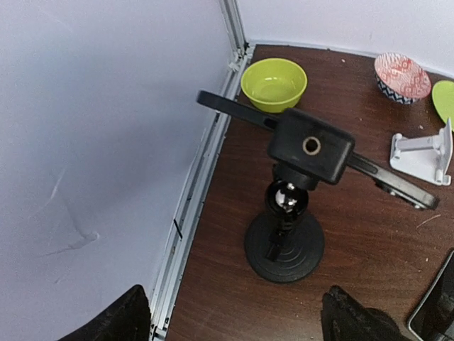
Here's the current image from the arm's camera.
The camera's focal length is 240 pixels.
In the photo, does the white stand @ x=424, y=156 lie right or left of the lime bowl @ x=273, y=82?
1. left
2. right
2.
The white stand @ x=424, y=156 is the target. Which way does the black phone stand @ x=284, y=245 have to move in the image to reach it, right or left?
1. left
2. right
2.
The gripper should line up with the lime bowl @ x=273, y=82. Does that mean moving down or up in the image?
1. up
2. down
1.
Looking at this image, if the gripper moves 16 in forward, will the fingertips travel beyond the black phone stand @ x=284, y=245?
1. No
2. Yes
2.
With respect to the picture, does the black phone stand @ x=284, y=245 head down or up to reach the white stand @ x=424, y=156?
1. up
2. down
1.
